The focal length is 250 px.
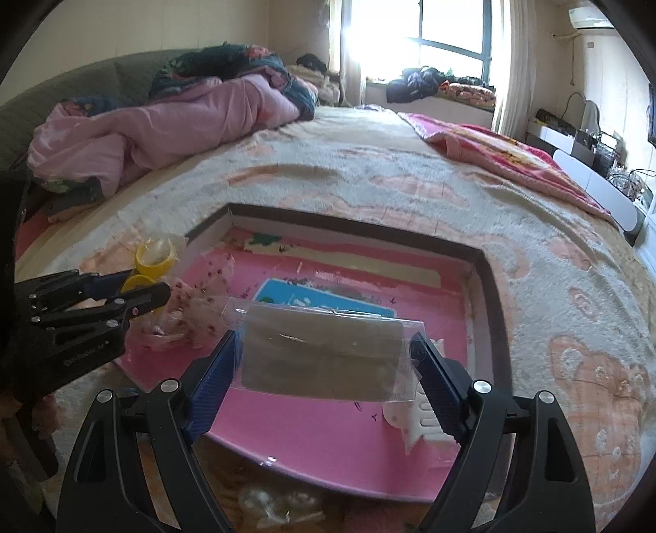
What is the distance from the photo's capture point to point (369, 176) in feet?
1.465

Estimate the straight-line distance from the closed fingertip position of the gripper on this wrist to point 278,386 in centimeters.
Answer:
3.8

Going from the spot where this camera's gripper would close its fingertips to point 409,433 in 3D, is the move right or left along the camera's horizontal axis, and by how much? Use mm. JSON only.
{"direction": "right", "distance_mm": 41}

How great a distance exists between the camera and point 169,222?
1.121 ft

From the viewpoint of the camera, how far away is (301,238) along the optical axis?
11.28 inches

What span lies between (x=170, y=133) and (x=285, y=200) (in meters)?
0.466

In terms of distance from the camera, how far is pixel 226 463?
4.47 inches

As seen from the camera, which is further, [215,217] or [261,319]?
[215,217]

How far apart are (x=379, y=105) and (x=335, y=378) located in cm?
275.2

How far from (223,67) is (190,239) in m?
1.158

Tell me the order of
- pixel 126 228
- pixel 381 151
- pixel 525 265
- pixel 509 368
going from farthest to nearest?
1. pixel 381 151
2. pixel 126 228
3. pixel 525 265
4. pixel 509 368

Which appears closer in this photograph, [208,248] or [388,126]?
[208,248]

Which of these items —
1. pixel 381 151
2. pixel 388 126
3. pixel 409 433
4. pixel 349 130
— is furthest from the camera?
pixel 388 126

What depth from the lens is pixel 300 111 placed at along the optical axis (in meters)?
0.954

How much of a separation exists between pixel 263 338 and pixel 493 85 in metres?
3.131

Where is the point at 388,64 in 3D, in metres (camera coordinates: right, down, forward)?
(0.707, -2.300, 2.059)

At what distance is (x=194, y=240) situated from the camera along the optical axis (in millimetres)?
252

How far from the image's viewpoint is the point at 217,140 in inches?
25.06

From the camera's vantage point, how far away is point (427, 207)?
1.192 feet

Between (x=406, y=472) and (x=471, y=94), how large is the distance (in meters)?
2.945

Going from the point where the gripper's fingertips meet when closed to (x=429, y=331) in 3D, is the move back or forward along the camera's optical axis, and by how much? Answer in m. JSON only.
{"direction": "forward", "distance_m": 0.066}

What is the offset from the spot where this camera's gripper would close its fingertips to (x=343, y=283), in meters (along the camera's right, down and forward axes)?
(0.016, -0.023, 0.107)

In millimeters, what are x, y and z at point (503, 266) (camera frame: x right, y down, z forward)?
(227, -4, 263)

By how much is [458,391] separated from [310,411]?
0.110 m

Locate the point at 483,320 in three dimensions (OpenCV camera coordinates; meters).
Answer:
(0.136, 0.044, 0.184)

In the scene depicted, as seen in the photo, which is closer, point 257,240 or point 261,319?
point 261,319

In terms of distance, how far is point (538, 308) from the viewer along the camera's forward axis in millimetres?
207
